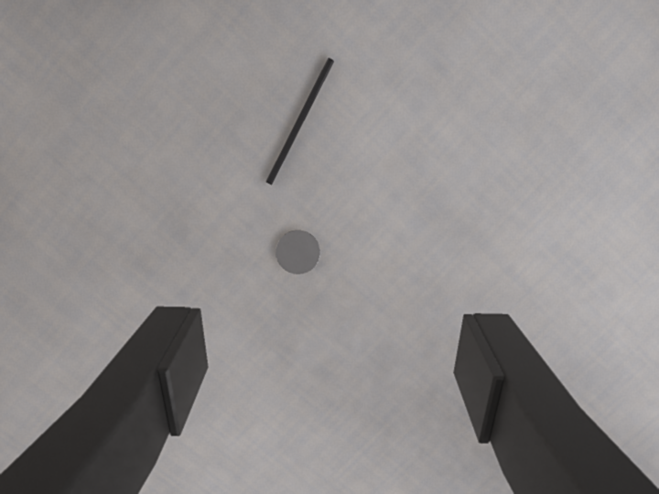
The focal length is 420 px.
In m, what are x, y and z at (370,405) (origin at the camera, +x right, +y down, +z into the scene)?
(0.022, 0.086, 0.230)

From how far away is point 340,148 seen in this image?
20.5cm

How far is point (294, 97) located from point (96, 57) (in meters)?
0.092

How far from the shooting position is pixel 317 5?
0.193 metres

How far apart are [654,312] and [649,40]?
0.441 feet

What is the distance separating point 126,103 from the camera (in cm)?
19.9

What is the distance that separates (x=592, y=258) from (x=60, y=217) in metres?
0.267

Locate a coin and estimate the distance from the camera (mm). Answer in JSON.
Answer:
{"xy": [297, 252], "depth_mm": 212}

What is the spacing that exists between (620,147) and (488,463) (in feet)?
0.591

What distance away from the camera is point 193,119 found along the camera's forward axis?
20.1 centimetres

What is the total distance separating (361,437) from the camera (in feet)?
0.766

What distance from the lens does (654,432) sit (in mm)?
236

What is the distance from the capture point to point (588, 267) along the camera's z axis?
218 millimetres

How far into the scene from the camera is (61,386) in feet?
0.739

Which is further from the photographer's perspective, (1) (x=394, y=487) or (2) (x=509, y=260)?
(1) (x=394, y=487)

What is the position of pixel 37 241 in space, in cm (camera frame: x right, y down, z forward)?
(-14.5, -0.3, 21.1)

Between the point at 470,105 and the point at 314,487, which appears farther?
the point at 314,487
